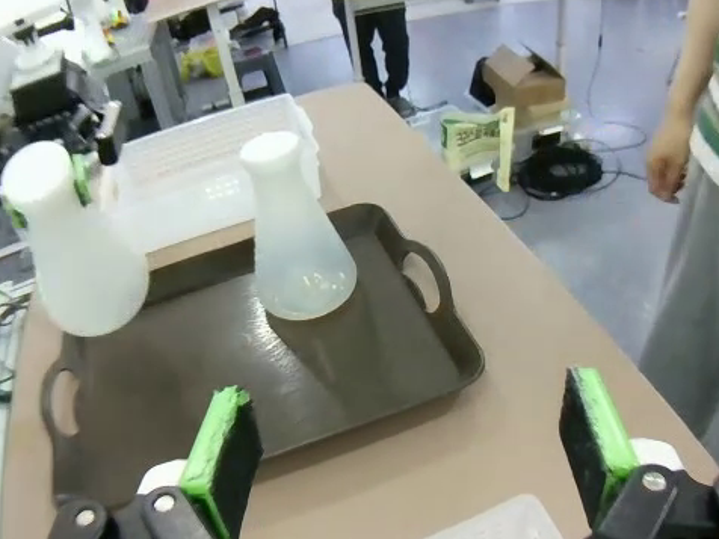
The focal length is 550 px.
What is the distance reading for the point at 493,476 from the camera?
38.2 cm

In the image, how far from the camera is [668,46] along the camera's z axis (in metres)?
3.201

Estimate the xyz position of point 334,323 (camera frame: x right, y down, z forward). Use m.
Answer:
(-0.024, 0.052, 0.525)

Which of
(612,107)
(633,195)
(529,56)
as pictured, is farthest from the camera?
(612,107)

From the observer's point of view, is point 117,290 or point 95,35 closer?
point 117,290

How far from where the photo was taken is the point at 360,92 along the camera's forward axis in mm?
940

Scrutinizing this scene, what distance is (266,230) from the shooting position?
47.5 centimetres

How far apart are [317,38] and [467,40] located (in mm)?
1186

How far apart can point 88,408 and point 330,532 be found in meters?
0.278

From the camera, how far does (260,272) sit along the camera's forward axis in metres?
0.510

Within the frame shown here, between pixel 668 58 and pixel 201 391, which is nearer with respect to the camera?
pixel 201 391

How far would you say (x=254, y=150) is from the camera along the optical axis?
1.454 ft

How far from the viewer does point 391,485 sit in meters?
0.391

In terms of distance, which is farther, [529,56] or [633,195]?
[529,56]

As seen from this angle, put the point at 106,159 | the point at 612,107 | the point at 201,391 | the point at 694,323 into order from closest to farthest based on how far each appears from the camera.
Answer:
the point at 106,159 → the point at 201,391 → the point at 694,323 → the point at 612,107

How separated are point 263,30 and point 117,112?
439.6cm

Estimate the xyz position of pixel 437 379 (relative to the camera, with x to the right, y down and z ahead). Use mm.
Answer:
(65, 94, 455)

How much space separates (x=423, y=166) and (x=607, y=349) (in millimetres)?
367

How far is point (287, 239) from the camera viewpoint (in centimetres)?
47.6

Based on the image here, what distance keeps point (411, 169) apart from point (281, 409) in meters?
0.385

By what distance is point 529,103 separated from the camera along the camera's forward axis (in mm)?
2093

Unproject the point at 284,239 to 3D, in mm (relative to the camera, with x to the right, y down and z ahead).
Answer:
(-66, -26, 476)

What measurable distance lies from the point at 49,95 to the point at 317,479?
37.7 cm
